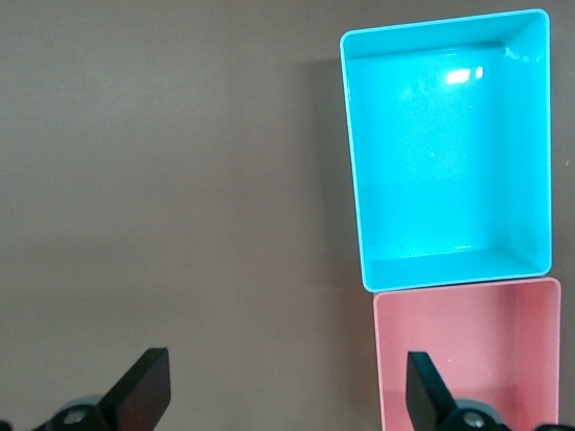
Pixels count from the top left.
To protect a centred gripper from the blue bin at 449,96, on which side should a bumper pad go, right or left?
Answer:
right
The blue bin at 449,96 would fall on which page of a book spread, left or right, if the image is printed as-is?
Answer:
right
